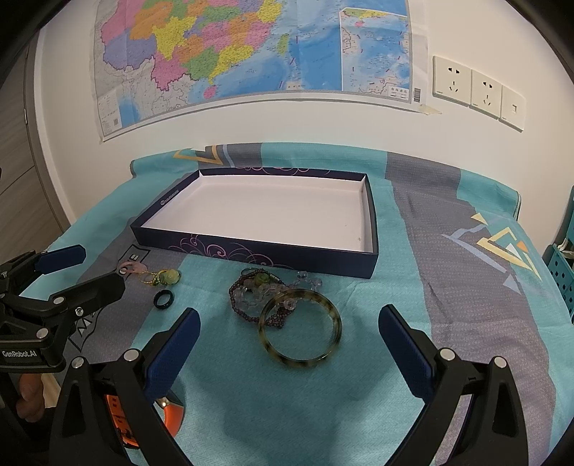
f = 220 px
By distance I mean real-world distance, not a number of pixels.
how far the point at (x=242, y=375) from the point at (x=281, y=70)
46.9 centimetres
how far the point at (x=436, y=154) from the point at (x=418, y=294)
33.6 centimetres
how far the point at (x=359, y=261) from the point at (x=325, y=200)
14.6 centimetres
How much more remote from the camera is the point at (x=436, y=154) than the point at (x=242, y=375)?
20.5 centimetres
the depth at the point at (x=418, y=294)?
17.5 centimetres
Check if the point at (x=359, y=261) is closer to camera than the point at (x=281, y=70). (Y/N)
Y
